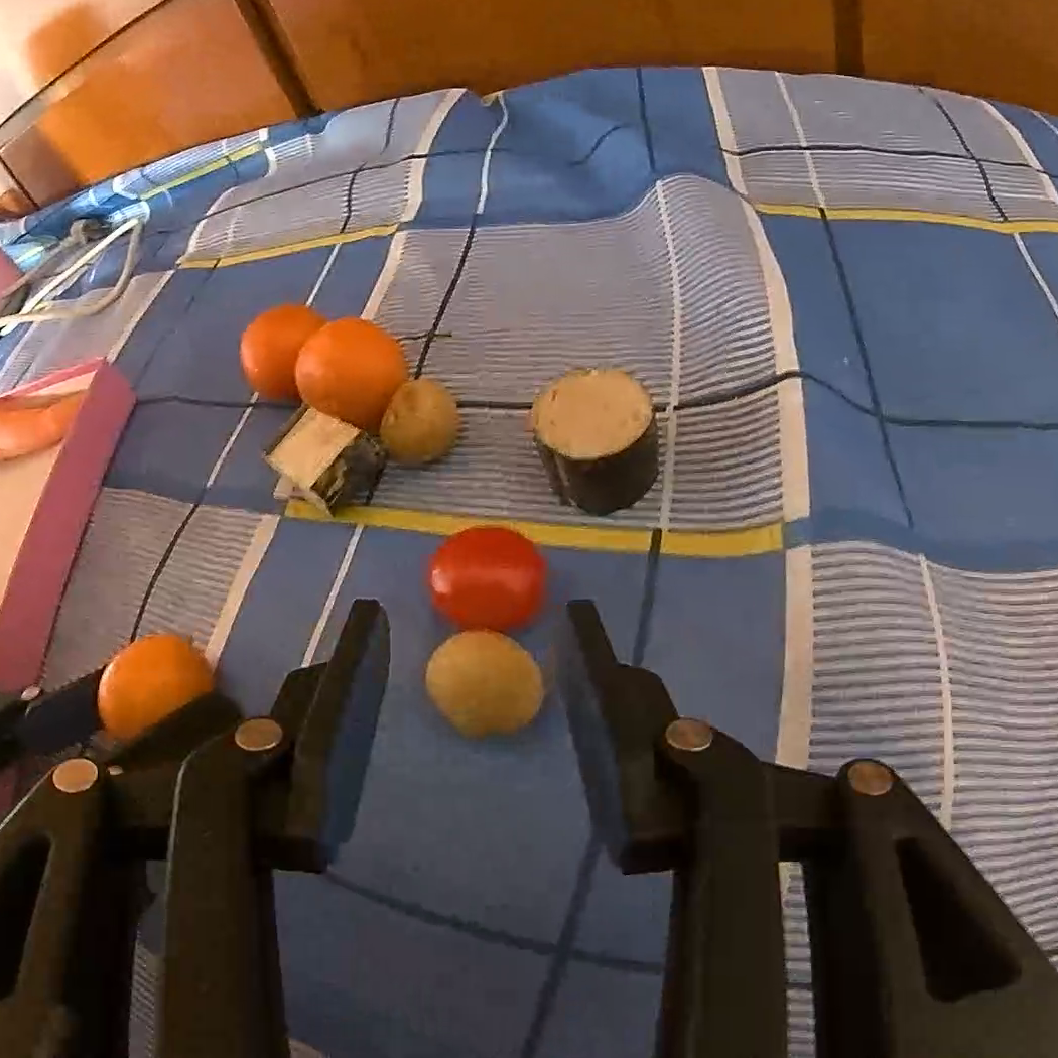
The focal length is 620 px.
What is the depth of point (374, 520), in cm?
19.9
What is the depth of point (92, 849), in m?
0.051
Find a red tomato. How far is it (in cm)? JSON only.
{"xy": [487, 573], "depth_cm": 15.1}
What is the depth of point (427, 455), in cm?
20.0
